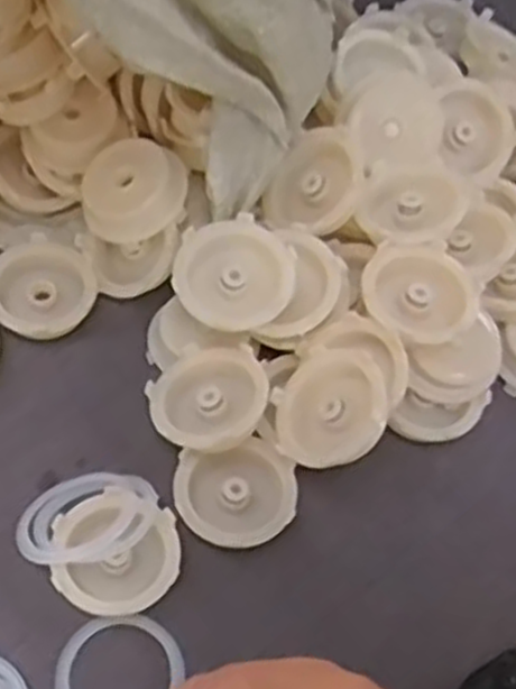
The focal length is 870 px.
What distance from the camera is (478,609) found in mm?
392

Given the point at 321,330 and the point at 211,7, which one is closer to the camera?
the point at 211,7

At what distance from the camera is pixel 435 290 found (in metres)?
0.418

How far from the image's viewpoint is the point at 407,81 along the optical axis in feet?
1.539

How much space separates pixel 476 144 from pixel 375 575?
23.8cm

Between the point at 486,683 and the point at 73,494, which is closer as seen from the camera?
the point at 486,683

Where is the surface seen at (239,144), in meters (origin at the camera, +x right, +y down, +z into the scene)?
(-0.009, -0.090, 0.412)

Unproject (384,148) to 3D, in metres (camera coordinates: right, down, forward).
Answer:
(0.062, -0.096, 0.450)

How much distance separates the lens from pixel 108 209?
1.415 ft

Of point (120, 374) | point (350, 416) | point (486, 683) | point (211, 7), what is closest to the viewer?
point (486, 683)

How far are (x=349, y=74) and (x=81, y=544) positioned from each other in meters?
0.282

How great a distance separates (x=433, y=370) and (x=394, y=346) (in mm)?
41

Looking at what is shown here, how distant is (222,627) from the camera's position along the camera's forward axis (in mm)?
372

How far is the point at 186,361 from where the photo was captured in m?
0.410

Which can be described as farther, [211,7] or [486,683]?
[211,7]

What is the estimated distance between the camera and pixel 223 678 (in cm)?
25.2

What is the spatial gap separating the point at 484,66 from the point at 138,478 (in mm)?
305

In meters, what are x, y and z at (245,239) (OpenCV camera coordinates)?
(-0.006, -0.047, 0.408)

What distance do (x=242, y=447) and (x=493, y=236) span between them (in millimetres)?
164

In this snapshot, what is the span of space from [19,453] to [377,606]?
6.96 inches

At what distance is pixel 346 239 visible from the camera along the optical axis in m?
0.446

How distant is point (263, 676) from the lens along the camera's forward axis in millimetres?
250

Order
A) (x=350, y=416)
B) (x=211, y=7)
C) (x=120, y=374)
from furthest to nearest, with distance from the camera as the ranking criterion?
(x=120, y=374) → (x=350, y=416) → (x=211, y=7)
